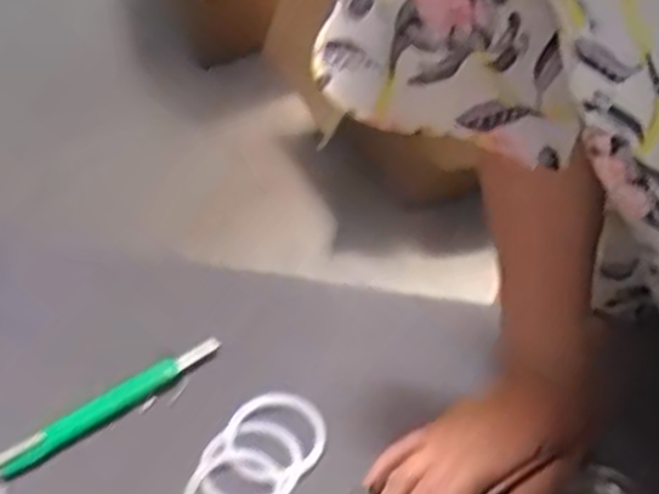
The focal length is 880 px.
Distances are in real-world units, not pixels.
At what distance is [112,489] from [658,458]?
1.155 ft

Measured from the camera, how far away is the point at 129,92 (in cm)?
214.1

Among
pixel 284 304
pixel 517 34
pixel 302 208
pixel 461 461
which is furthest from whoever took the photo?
pixel 302 208

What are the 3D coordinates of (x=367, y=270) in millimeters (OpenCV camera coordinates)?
(69, 42, 1621)

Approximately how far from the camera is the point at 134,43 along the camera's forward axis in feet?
7.291

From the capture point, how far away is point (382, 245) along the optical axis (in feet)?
5.319

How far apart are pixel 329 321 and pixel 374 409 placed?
0.067 meters

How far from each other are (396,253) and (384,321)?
106.0 centimetres

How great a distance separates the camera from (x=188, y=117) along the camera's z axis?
85.55 inches

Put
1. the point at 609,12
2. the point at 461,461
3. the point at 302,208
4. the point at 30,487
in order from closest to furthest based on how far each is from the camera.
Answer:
the point at 609,12, the point at 461,461, the point at 30,487, the point at 302,208

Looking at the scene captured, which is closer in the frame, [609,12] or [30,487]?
[609,12]

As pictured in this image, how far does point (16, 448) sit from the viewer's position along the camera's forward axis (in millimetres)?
516

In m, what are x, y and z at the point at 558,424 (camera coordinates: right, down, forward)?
(0.118, 0.091, 0.452)

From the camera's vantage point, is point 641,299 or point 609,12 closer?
point 609,12

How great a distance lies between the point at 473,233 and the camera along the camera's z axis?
1.635 meters

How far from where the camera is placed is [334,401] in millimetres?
548

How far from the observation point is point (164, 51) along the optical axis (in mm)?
2225

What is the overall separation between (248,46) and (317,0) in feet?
1.603

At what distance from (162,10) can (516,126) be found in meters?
2.009

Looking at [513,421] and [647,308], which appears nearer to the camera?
[513,421]

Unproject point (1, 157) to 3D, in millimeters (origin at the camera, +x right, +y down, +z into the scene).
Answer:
(-743, -204, 2014)

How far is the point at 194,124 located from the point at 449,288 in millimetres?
855

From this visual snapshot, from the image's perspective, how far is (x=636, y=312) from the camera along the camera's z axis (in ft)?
1.828
